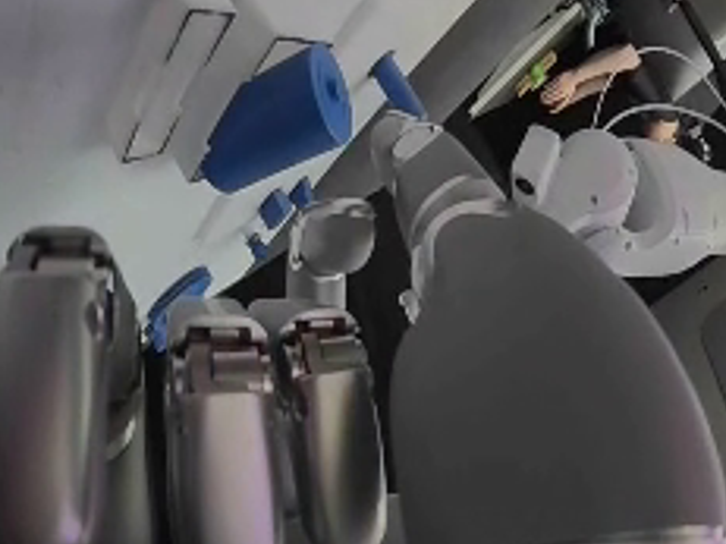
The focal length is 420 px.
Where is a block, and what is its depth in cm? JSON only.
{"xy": [284, 111], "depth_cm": 14.4}
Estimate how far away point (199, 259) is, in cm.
31.3
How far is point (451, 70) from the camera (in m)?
0.480
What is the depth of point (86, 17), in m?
0.087
